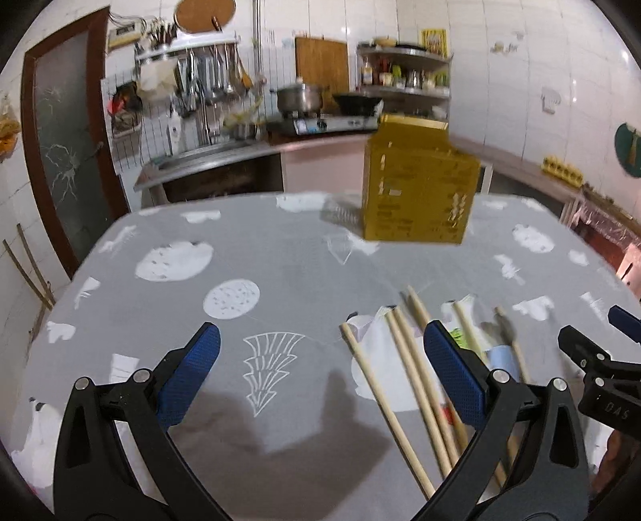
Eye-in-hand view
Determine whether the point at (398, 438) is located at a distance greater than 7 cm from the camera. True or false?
true
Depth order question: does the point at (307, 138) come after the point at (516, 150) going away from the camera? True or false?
false
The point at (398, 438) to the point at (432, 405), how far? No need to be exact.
about 4 cm
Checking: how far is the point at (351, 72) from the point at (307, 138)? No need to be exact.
about 100 cm
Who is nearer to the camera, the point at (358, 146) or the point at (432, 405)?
the point at (432, 405)
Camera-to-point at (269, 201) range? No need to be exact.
about 43 cm
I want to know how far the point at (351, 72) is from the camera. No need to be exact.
about 149 cm
